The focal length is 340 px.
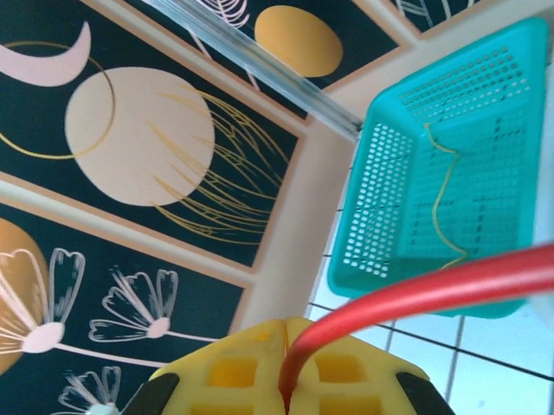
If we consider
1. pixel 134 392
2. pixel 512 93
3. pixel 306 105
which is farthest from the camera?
pixel 306 105

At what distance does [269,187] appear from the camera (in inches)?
28.70

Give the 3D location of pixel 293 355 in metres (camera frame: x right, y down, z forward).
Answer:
(0.003, 0.025, 0.058)

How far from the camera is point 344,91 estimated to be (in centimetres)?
73.6

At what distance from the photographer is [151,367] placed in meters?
0.595

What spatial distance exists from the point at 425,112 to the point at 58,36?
0.609m

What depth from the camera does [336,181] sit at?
2.670 ft

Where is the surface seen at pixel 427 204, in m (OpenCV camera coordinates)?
(0.234, -0.010, 0.529)

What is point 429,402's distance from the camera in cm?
5.4

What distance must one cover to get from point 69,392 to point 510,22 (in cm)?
85.4

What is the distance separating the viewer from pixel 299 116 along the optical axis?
0.774 m

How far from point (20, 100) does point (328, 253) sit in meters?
0.592

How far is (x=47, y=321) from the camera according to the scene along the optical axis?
20.58 inches

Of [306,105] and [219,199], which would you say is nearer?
[219,199]

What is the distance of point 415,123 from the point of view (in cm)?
58.3

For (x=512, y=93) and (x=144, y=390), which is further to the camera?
(x=512, y=93)

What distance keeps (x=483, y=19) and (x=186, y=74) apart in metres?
0.495
